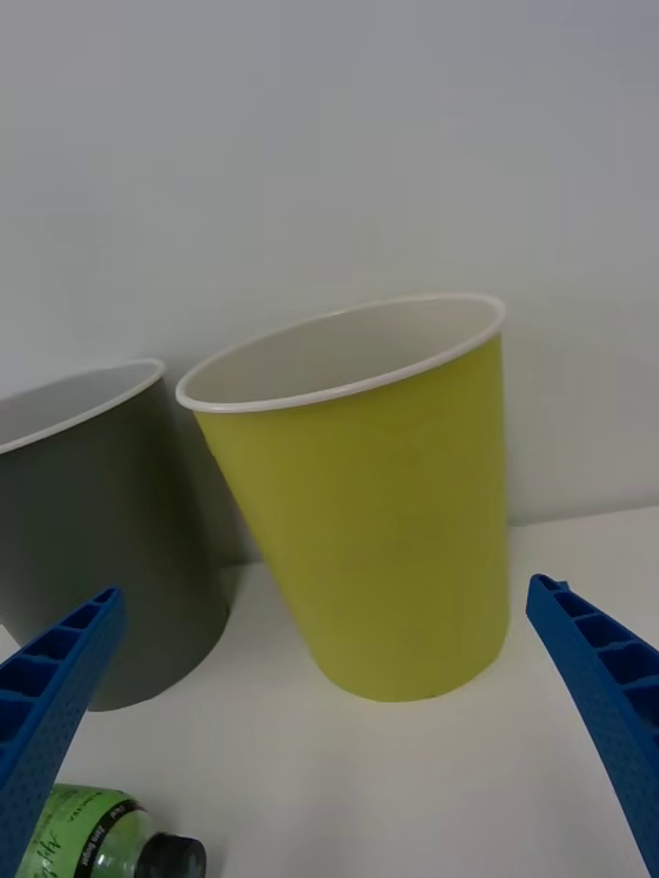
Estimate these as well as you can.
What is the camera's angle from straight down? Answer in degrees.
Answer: 68 degrees
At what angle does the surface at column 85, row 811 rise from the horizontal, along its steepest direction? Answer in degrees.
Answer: 12 degrees
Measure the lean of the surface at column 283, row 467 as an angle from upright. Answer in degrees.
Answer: 8 degrees
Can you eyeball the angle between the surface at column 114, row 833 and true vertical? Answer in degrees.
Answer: 40 degrees
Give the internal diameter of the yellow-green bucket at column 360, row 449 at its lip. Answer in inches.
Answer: 7.7 inches
